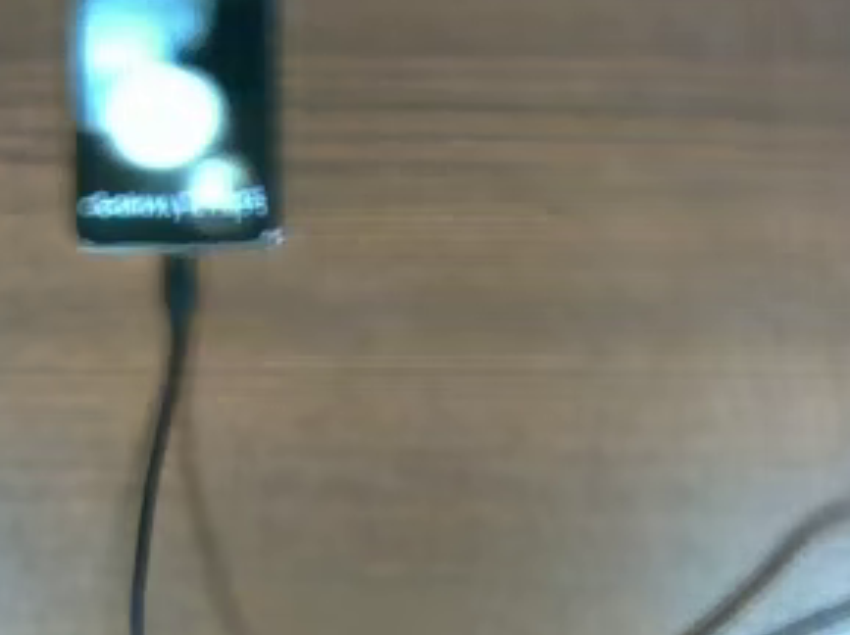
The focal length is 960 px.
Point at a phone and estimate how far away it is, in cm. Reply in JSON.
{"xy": [172, 63], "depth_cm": 32.1}
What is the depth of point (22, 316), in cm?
33.0
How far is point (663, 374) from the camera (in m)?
0.308
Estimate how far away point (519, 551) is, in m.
0.311
